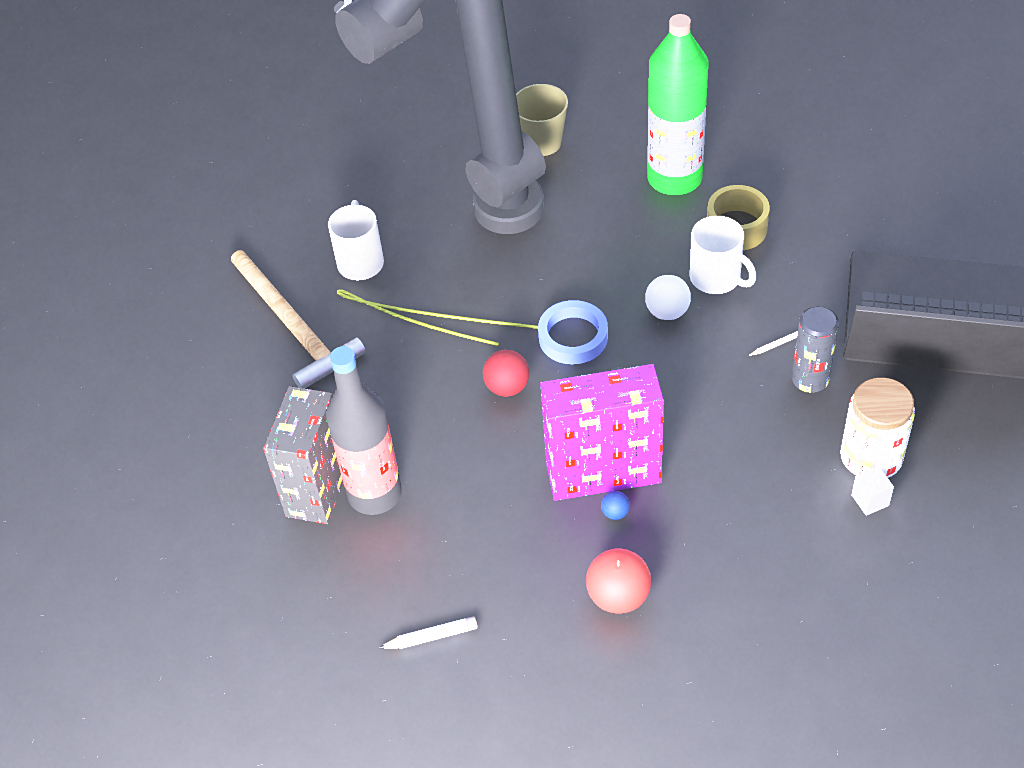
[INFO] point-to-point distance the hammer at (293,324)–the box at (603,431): 0.56 m
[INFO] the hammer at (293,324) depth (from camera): 2.28 m
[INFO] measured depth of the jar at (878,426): 1.98 m
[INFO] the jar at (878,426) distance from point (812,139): 0.68 m
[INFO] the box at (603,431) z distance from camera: 1.98 m
